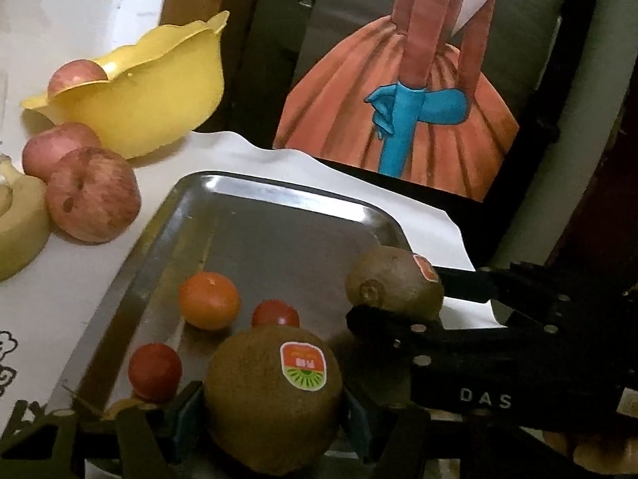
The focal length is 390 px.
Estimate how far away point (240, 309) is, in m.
0.225
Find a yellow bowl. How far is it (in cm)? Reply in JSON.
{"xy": [163, 87], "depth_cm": 26.5}
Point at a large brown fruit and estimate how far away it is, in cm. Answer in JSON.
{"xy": [267, 422], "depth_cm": 12.9}
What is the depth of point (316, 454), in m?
0.137
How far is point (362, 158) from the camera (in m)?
0.771
